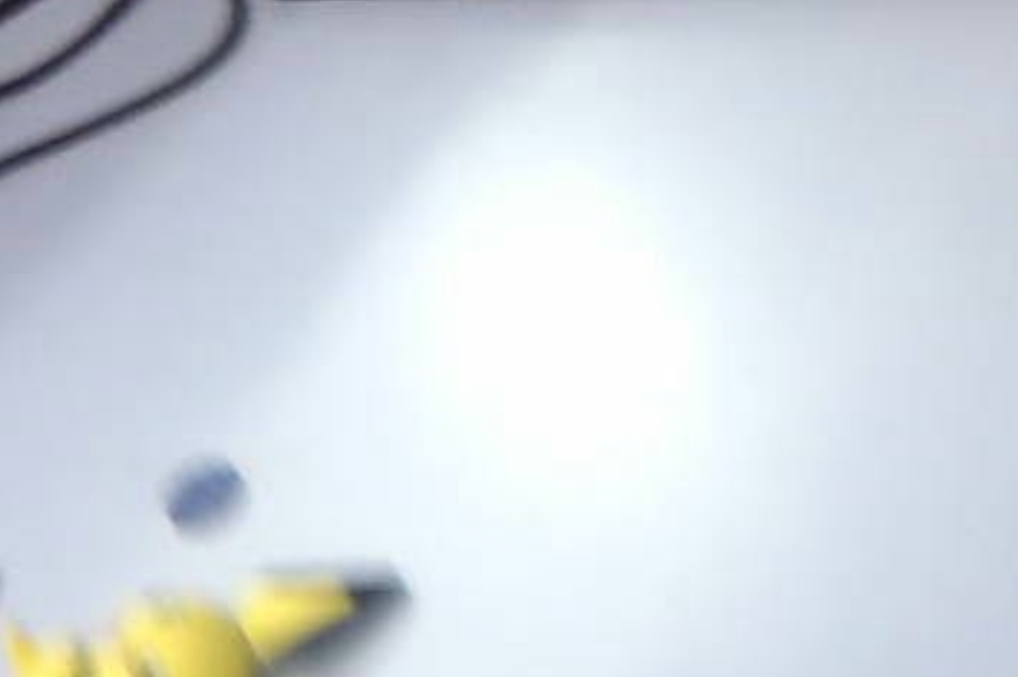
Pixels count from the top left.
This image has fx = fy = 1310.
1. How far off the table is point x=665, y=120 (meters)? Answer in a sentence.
Its height is 0.000 metres.
